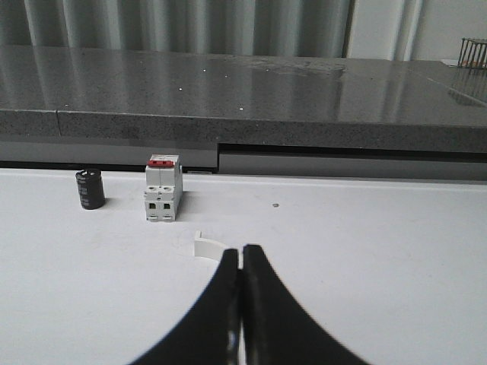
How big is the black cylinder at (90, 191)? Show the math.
True size ≈ 5.2 cm
Edge pixels: (87, 169), (94, 208)
Apparent size = √((94 - 87)² + (208 - 169)²) = 40 px
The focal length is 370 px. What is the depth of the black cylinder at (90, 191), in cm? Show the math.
Depth = focal length · true size / apparent size = 370 · 5.2 / 40 = 48.1 cm
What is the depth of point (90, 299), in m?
0.351
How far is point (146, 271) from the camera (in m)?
0.387
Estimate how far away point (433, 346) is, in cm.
31.6
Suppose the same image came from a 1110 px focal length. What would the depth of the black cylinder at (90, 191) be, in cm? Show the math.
Depth = focal length · true size / apparent size = 1110 · 5.2 / 40 = 144.3 cm
